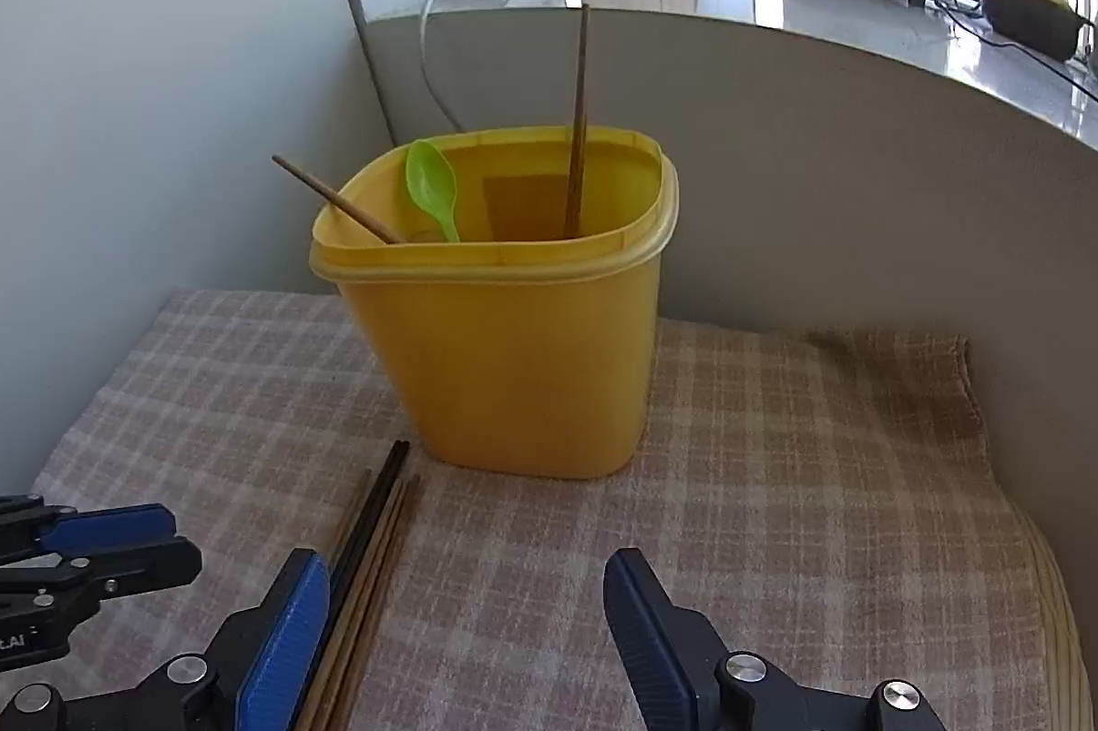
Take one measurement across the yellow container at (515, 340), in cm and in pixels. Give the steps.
Actual span ~ 12.8 cm
Edge pixels: (312, 267), (655, 313)
Apparent span = sqrt((655 - 312)**2 + (313 - 267)**2) = 346 px
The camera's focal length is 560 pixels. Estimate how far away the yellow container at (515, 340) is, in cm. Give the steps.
Depth = focal length * actual span / apparent span = 560 * 12.8 / 346 = 20.7 cm
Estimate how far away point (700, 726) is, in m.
0.064
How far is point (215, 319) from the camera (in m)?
0.437
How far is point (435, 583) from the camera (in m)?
0.247
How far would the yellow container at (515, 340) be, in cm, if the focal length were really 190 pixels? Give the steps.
Depth = focal length * actual span / apparent span = 190 * 12.8 / 346 = 7.0 cm
